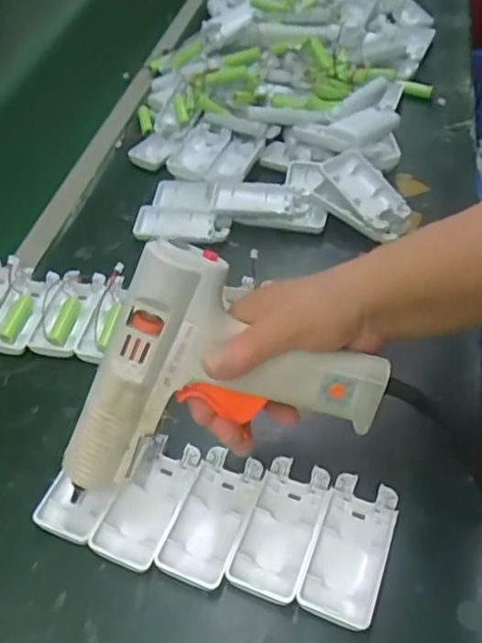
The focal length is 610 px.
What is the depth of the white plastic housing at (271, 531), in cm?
40.5
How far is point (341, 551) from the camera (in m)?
0.385
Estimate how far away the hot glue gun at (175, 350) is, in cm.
37.9
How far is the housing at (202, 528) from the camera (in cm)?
41.5
